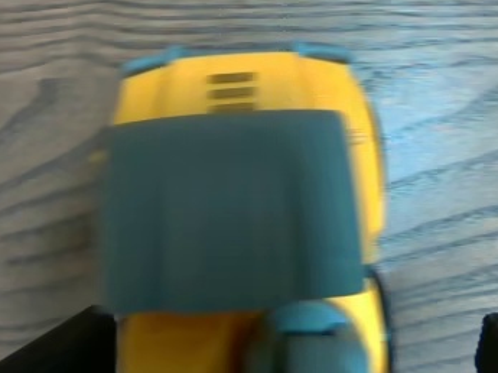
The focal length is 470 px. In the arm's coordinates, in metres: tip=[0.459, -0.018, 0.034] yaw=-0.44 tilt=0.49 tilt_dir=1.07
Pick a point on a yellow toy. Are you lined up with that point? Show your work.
Yellow toy: at (246, 200)
Where the gripper would land: (296, 329)
Gap right in the picture ≈ -0.008 m
Gap up in the picture ≈ 0.027 m
Picture right, in the arm's axes = (cos(yaw), sin(yaw)) = (cos(-0.44), sin(-0.44)) = (0.905, -0.426)
Picture up, in the arm's axes = (-sin(yaw), cos(yaw)) = (0.426, 0.905)
Move = gap right × picture right + gap up × picture up = -0.008 × (0.905, -0.426) + 0.027 × (0.426, 0.905) = (0.004, 0.028) m
Goal = tip + move = (0.459, -0.018) + (0.004, 0.028) = (0.463, 0.010) m
Length of the move = √(0.004² + 0.028²) = 0.028 m
Lined up (within 0.02 m)? 0.028 ≥ 0.02, so no
